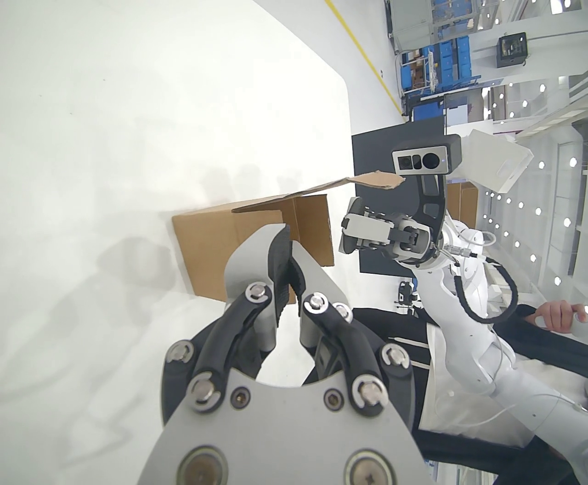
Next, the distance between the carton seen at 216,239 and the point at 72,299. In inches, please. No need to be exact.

Estimated: 4 in.

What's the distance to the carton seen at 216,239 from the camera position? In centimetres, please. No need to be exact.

17 cm.

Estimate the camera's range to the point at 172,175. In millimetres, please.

Around 198 mm.

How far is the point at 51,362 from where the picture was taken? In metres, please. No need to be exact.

It's 0.13 m away.

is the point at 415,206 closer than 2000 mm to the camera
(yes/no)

yes

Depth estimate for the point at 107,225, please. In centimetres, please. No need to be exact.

Looks like 16 cm.

